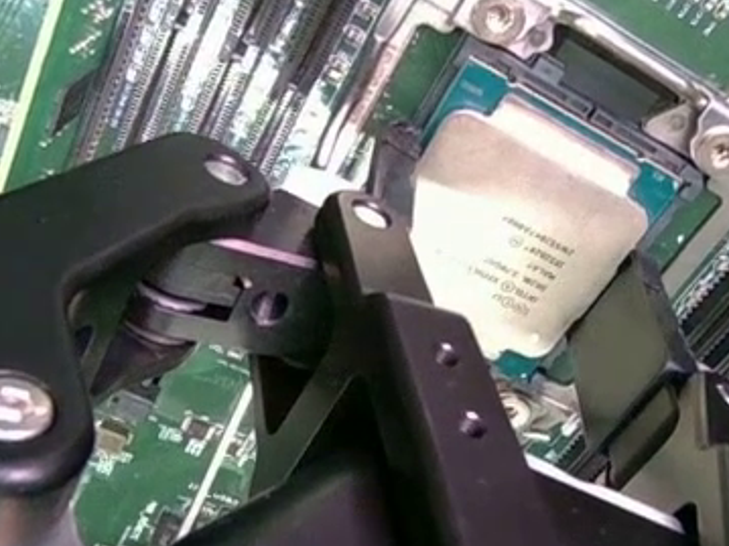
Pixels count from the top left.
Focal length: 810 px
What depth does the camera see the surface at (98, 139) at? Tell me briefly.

The surface at (98, 139) is at a depth of 15.1 centimetres.

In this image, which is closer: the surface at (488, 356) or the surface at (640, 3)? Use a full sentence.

Between the surface at (488, 356) and the surface at (640, 3), the lens is nearest to the surface at (640, 3).

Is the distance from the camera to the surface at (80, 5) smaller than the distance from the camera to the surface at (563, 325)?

Yes

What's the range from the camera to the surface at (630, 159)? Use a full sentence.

In this image, the depth of the surface at (630, 159) is roughly 14.0 centimetres.

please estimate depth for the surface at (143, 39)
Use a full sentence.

Measured from the camera, the surface at (143, 39) is 14.0 centimetres away.

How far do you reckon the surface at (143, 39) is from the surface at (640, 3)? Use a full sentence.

The vector from the surface at (143, 39) to the surface at (640, 3) has a length of 8.3 centimetres.

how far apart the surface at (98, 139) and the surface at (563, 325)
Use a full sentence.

Measured in 3D, the distance from the surface at (98, 139) to the surface at (563, 325) is 9.3 centimetres.

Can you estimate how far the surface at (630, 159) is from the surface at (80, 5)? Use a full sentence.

The distance from the surface at (80, 5) to the surface at (630, 159) is 9.1 centimetres.

